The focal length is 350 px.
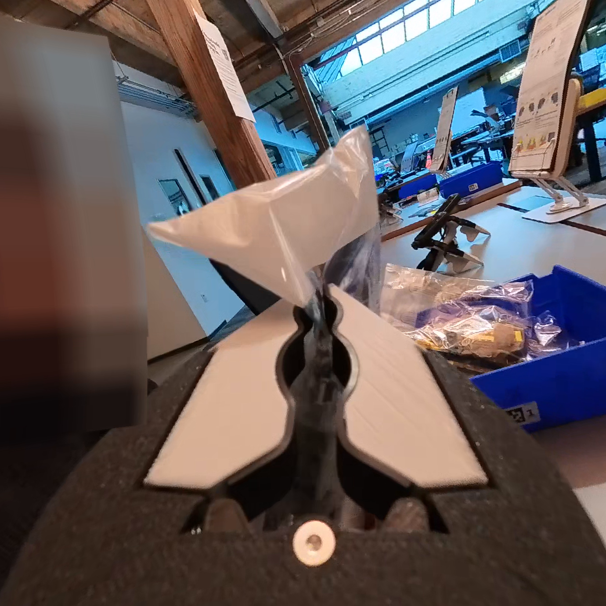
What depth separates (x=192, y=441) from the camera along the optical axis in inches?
2.84

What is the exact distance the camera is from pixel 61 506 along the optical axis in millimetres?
62

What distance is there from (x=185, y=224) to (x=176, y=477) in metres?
0.07

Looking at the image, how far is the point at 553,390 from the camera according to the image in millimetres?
355

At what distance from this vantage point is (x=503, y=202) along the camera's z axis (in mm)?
1505

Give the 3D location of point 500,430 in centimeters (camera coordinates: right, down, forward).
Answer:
(4.2, 2.7, 7.1)

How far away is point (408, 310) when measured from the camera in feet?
1.79

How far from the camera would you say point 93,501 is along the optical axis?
0.203 ft

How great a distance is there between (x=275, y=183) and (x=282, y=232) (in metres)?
0.02

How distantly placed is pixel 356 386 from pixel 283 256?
0.151 ft

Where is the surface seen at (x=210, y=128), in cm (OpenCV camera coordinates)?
(-42.8, -81.9, 174.4)

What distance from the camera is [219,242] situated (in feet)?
0.35

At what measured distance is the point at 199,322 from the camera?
4.34m

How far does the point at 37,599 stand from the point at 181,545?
0.02m

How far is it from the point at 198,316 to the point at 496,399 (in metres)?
4.27

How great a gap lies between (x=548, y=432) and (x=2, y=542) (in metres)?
0.51

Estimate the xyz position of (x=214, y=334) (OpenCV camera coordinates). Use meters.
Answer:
(-1.122, 0.420, 4.647)

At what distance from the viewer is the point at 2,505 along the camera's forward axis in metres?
0.28
